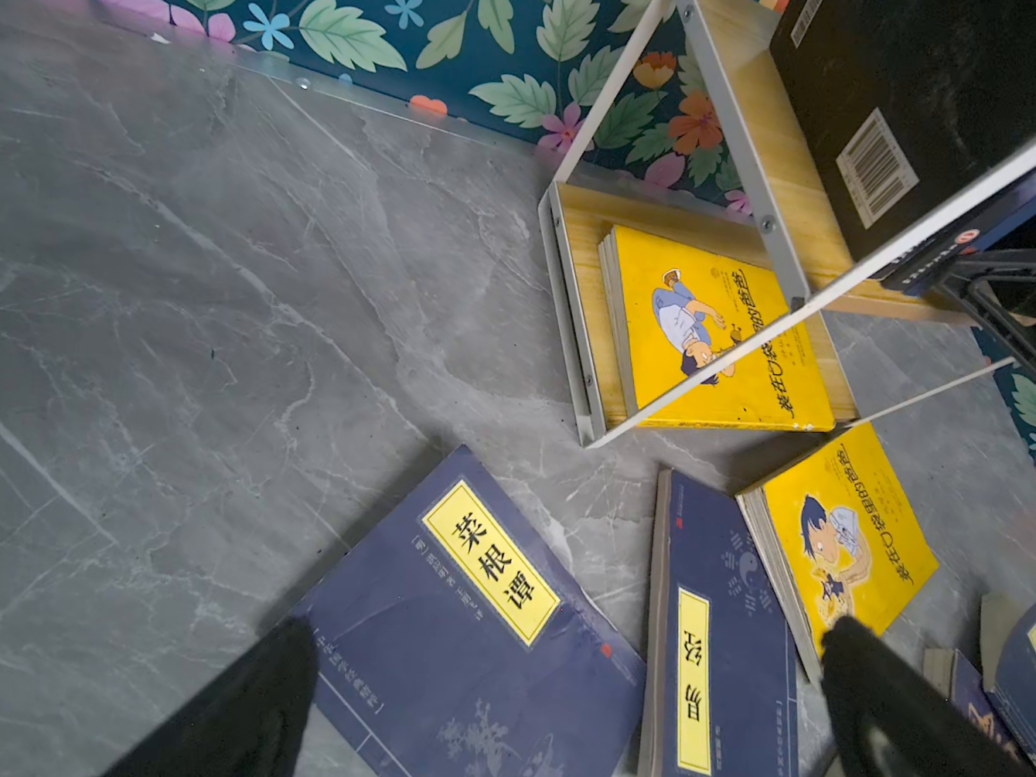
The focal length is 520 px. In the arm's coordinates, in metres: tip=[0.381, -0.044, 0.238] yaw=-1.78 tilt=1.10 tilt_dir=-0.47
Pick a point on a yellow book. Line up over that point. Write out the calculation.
Yellow book: at (688, 299)
Where the gripper would land: (371, 691)
Gap right in the picture ≈ 0.184 m
Gap up in the picture ≈ 0.249 m
Picture right, in the arm's axes = (cos(yaw), sin(yaw)) = (cos(-1.78), sin(-1.78)) = (-0.208, -0.978)
Picture up, in the arm's axes = (-sin(yaw), cos(yaw)) = (0.978, -0.208)
Move = gap right * picture right + gap up * picture up = 0.184 * (-0.208, -0.978) + 0.249 * (0.978, -0.208) = (0.205, -0.232) m
Target = tip + move = (0.381, -0.044) + (0.205, -0.232) = (0.586, -0.276) m
Length of the move = sqrt(0.205^2 + (-0.232)^2) = 0.310 m
Lined up before the move (within 0.02 m)? 0.310 >= 0.02, so no
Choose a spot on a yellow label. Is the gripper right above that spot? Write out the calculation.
Yellow label: at (471, 534)
Where the gripper would land: (371, 691)
Gap right in the picture ≈ 0.039 m
Gap up in the picture ≈ 0.072 m
Picture right, in the arm's axes = (cos(yaw), sin(yaw)) = (cos(-1.78), sin(-1.78)) = (-0.208, -0.978)
Picture up, in the arm's axes = (-sin(yaw), cos(yaw)) = (0.978, -0.208)
Move = gap right * picture right + gap up * picture up = 0.039 * (-0.208, -0.978) + 0.072 * (0.978, -0.208) = (0.062, -0.053) m
Target = tip + move = (0.381, -0.044) + (0.062, -0.053) = (0.443, -0.097) m
Length of the move = sqrt(0.062^2 + (-0.053)^2) = 0.082 m
Lined up (within 0.02 m)? 0.082 >= 0.02, so no
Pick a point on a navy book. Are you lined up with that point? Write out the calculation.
Navy book: at (482, 679)
Where the gripper would land: (371, 691)
Gap right in the picture ≈ 0.055 m
Gap up in the picture ≈ 0.005 m
Picture right, in the arm's axes = (cos(yaw), sin(yaw)) = (cos(-1.78), sin(-1.78)) = (-0.208, -0.978)
Picture up, in the arm's axes = (-sin(yaw), cos(yaw)) = (0.978, -0.208)
Move = gap right * picture right + gap up * picture up = 0.055 * (-0.208, -0.978) + 0.005 * (0.978, -0.208) = (-0.007, -0.055) m
Target = tip + move = (0.381, -0.044) + (-0.007, -0.055) = (0.374, -0.099) m
Length of the move = sqrt((-0.007)^2 + (-0.055)^2) = 0.055 m
Lined up (within 0.02 m)? 0.055 >= 0.02, so no
